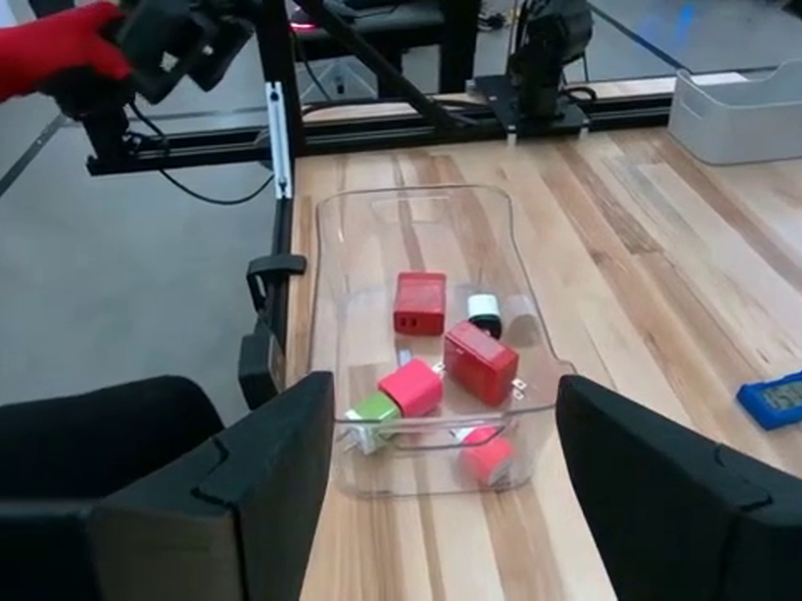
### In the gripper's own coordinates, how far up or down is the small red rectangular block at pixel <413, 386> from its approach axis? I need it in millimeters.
You'd move 146mm down.

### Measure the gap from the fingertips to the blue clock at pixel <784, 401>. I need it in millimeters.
422mm in a straight line.

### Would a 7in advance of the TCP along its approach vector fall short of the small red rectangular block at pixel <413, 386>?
yes

